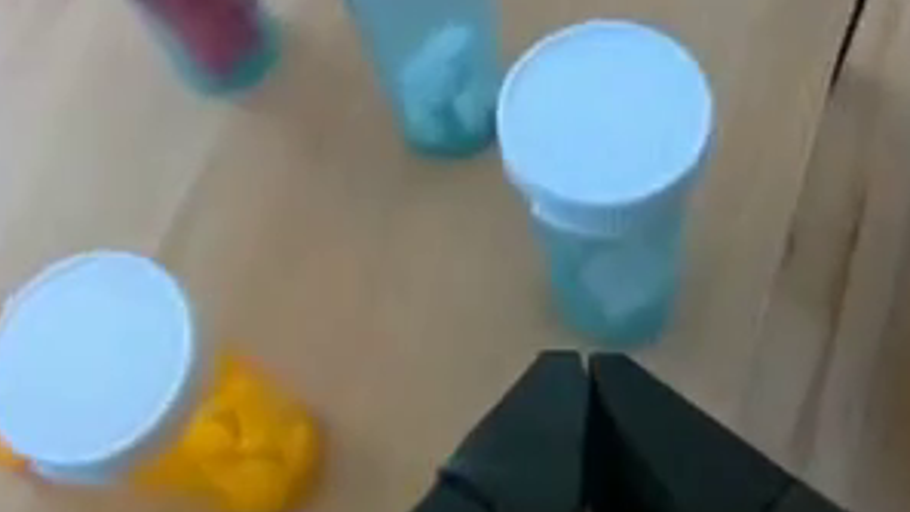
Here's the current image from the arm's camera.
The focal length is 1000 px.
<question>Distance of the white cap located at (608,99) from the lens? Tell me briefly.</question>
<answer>Its depth is about 114 millimeters.</answer>
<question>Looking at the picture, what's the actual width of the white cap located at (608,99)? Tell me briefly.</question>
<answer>I'd put it at 25 millimeters.</answer>
